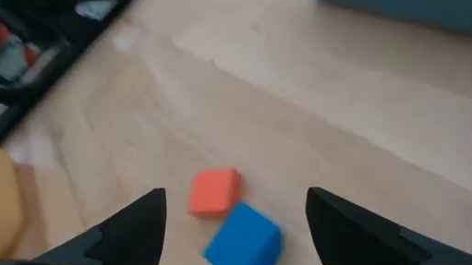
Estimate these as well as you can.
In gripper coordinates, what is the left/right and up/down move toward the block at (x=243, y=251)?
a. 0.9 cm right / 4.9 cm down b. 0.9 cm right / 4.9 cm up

a

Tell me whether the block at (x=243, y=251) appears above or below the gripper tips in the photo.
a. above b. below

b

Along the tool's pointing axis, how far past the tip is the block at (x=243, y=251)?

3.1 cm

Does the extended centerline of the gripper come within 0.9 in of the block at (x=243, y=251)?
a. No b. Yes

a

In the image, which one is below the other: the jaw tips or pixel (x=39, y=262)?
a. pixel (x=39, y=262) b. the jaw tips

a

